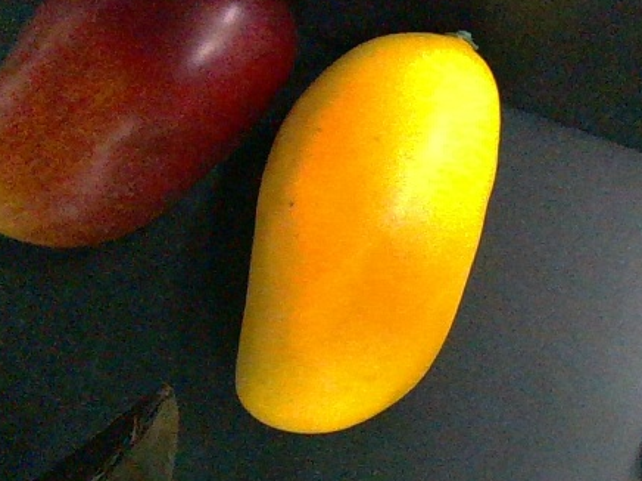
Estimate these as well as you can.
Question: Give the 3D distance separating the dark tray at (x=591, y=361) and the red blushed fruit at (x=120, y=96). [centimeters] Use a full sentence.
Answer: The dark tray at (x=591, y=361) and the red blushed fruit at (x=120, y=96) are 15.9 cm apart.

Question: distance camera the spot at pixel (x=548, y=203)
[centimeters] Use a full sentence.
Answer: Measured from the camera, the spot at pixel (x=548, y=203) is 18.3 cm away.

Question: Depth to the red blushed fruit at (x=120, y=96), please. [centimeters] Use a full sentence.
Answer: Relative to the camera, the red blushed fruit at (x=120, y=96) sits at a depth of 15.8 cm.

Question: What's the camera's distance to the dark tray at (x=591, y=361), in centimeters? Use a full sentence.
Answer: Seen from the camera, the dark tray at (x=591, y=361) lies at a depth of 17.9 cm.

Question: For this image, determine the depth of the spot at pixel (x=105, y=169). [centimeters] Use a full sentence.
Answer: The image puts the spot at pixel (x=105, y=169) at a depth of 16.5 cm.

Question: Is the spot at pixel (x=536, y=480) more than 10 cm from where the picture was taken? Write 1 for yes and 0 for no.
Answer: 1

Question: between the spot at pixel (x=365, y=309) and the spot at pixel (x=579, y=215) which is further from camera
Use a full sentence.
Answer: Seen from the camera, of the spot at pixel (x=365, y=309) and the spot at pixel (x=579, y=215) the further one is the spot at pixel (x=579, y=215).

